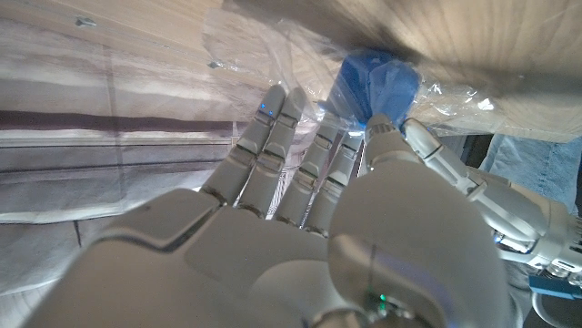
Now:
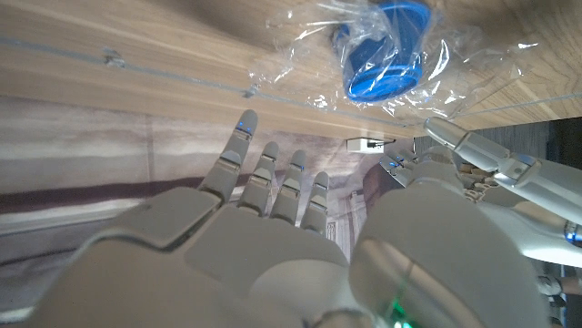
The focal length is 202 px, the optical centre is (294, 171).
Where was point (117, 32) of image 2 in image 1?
[97, 16]
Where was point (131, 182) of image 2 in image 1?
[92, 114]
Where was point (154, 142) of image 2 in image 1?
[114, 76]
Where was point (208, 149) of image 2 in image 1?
[172, 92]
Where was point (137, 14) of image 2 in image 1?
[121, 16]
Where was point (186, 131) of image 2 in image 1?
[149, 70]
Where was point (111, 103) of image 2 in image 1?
[65, 31]
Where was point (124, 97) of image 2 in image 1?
[83, 33]
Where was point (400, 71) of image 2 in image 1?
moved
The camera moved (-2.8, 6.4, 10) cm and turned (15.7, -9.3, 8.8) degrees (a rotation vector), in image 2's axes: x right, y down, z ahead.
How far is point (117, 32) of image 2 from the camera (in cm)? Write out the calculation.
Match in image 1: (97, 16)
Lens distortion: small, but non-square pixels can throw off triangulation
Depth ≈ 19.0 cm
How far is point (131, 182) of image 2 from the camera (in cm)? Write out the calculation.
Match in image 1: (92, 114)
Lens distortion: small
With the camera's turn undone = (92, 114) rotated by (-15.7, 9.3, -8.8) degrees = (150, 199)
Disparity in x = 150 - 131 = 19 px
Pixels from centre = 150 - 294 = -144 px
Depth = (focal length · move right - pixels from centre · move ahead) / disparity = (202 · (-2.8) - (-144) · 10) / 19 = (-565.6 - (-1440)) / 19 = 874.4 / 19 = 46.0 cm
